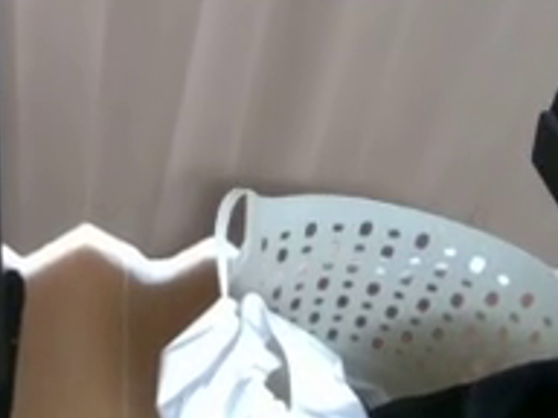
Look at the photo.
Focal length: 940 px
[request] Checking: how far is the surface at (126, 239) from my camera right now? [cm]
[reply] 144.6 centimeters
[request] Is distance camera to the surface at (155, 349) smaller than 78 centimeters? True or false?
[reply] False
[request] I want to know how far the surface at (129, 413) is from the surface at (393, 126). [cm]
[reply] 53.1 centimeters
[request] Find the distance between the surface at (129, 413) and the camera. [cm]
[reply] 128.4 centimeters
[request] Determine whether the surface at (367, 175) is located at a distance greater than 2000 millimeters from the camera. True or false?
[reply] False
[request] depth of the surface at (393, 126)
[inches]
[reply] 51.7 inches
